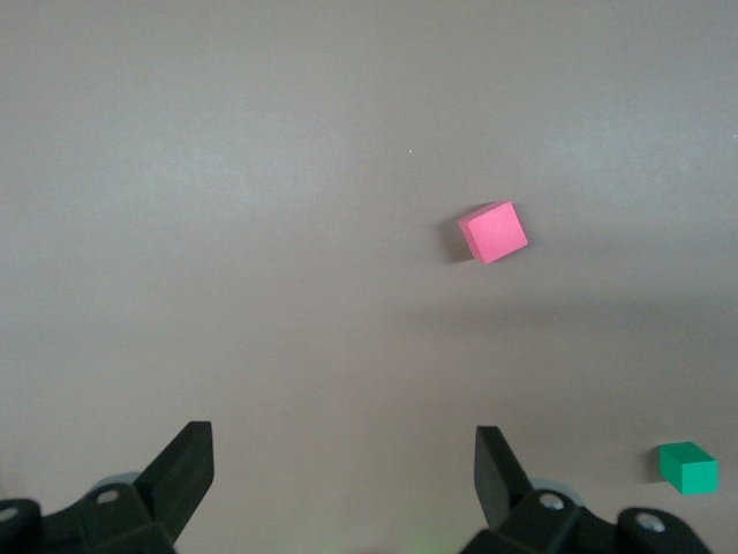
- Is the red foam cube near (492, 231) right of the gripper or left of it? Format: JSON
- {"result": "right"}
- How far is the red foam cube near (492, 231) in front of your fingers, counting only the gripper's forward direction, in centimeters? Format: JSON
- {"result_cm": 39.8}
